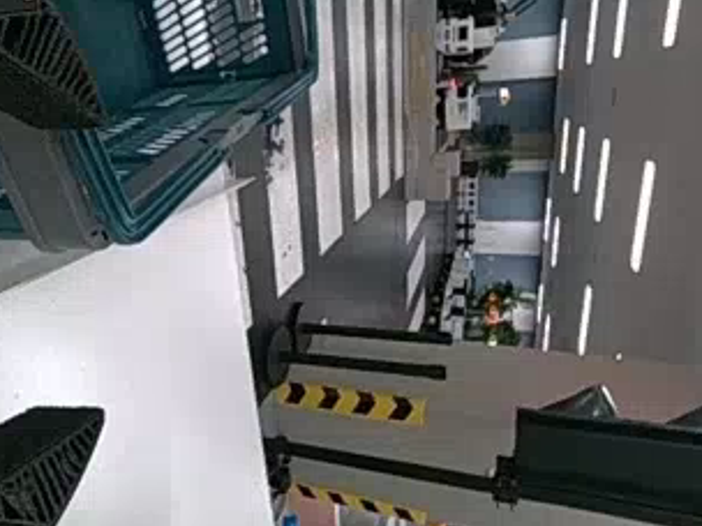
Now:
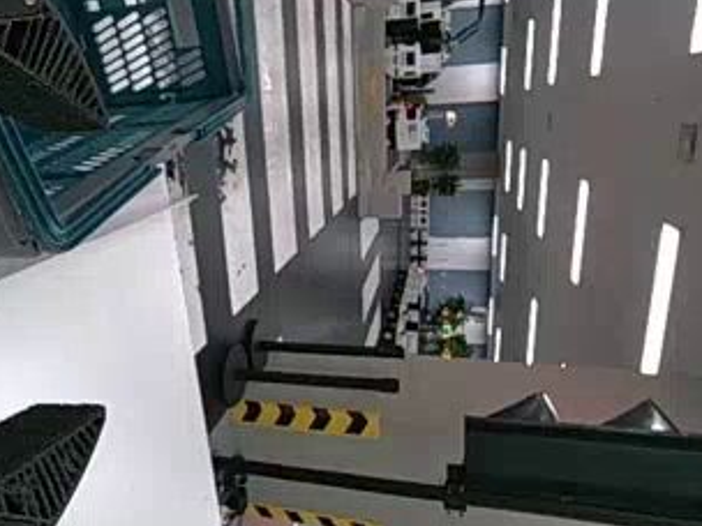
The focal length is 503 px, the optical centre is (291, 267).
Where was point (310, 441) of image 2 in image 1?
[354, 425]
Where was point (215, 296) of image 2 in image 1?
[261, 278]
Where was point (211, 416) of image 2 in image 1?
[260, 399]
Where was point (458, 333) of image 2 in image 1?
[505, 319]
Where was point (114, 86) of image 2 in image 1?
[173, 65]
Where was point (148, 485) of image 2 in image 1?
[203, 471]
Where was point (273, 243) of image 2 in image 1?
[319, 225]
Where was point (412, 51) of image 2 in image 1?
[464, 26]
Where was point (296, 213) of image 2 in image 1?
[342, 195]
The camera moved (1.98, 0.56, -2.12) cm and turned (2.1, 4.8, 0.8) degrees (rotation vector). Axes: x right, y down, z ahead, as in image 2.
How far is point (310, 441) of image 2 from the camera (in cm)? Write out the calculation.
In image 1: (354, 425)
Lens distortion: small
Corrected for the turn = (354, 425) rotated by (-2.1, -4.8, -0.8) degrees = (314, 444)
Disparity in x = 314 - 310 = 4 px, too small to triangulate
Estimated depth ~ 264.6 cm
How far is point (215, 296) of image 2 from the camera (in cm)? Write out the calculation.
In image 1: (261, 278)
Lens distortion: small
Corrected for the turn = (261, 278) rotated by (-2.1, -4.8, -0.8) degrees = (219, 297)
Disparity in x = 219 - 215 = 4 px, too small to triangulate
Estimated depth ~ 252.5 cm
